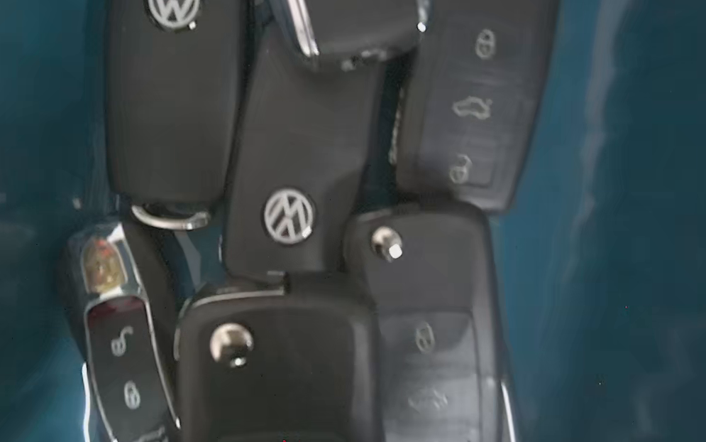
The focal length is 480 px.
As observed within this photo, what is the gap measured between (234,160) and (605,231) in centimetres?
9.5

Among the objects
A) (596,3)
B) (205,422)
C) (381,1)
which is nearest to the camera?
(205,422)

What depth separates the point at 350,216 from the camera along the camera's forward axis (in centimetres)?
10.9

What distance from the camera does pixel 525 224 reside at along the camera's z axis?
0.132 metres

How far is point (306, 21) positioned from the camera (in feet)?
0.318

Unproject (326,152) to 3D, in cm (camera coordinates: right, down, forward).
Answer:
(-0.7, -1.4, 10.7)

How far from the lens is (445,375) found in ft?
0.364

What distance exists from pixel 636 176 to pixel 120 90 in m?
0.124

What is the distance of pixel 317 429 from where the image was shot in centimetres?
7.8

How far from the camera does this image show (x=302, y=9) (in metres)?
0.096

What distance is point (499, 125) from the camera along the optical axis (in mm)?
107

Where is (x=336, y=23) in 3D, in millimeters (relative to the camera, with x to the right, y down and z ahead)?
(-4, -38, 98)

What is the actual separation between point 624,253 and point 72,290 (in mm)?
137

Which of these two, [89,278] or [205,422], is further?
[89,278]

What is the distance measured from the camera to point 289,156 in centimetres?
10.6

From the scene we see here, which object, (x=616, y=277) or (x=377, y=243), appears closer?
(x=377, y=243)

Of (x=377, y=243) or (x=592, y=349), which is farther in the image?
(x=592, y=349)

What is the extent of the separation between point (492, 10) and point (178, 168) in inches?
2.99

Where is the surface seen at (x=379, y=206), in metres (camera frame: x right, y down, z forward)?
(0.005, -0.003, 0.111)

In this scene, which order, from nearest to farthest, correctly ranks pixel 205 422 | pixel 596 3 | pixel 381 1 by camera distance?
pixel 205 422
pixel 381 1
pixel 596 3

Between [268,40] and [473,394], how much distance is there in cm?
8.7

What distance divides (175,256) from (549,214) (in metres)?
0.099

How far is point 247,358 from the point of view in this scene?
76 mm
